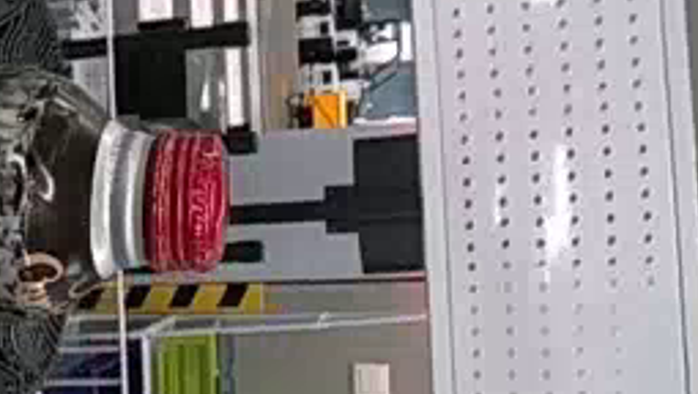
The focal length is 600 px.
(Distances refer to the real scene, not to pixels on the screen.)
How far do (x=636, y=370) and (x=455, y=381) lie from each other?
12.8cm

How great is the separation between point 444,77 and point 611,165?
13.5 cm

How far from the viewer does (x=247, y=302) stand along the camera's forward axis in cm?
206.6

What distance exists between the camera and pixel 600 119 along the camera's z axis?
1.482 ft

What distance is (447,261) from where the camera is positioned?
453 millimetres

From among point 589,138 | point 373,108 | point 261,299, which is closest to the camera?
point 589,138

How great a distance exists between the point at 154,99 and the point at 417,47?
188.2cm

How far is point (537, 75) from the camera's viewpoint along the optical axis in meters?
0.452

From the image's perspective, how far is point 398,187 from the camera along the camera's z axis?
1.397 m

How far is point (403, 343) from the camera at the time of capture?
2062 millimetres

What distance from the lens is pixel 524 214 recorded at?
453 millimetres

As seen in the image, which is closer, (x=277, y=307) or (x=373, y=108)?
(x=277, y=307)

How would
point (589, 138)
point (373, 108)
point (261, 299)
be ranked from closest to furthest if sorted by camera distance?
point (589, 138)
point (261, 299)
point (373, 108)

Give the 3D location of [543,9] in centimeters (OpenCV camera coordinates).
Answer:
(14.0, -13.8, 45.3)

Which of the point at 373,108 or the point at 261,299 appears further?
the point at 373,108

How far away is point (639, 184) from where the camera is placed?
0.452 meters

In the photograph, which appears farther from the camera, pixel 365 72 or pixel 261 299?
pixel 365 72

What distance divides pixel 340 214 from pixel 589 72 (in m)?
0.932

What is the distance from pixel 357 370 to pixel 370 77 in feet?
22.415

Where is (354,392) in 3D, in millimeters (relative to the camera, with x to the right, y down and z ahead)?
(12, 677, 2070)

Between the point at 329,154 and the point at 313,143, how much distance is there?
7.4cm

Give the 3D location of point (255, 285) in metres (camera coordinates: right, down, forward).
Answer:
(-0.336, 0.316, 2.087)

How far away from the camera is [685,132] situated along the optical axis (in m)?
0.452
